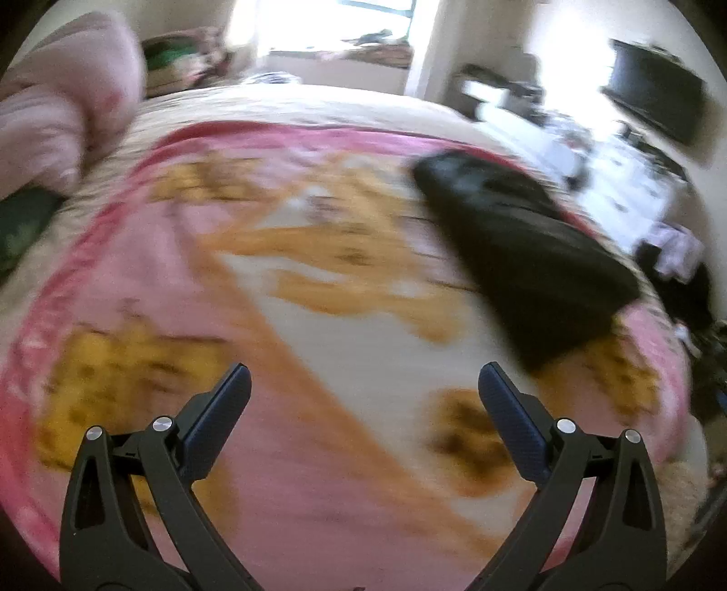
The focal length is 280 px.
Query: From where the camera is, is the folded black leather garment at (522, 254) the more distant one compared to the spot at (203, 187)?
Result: No
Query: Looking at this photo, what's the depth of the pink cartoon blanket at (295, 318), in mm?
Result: 227 millimetres
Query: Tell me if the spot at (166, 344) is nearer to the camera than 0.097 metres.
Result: No
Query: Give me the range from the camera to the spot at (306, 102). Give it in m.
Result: 0.871 metres
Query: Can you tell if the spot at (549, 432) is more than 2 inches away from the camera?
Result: Yes
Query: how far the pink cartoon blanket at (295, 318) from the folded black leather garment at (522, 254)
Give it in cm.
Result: 21.2 centimetres
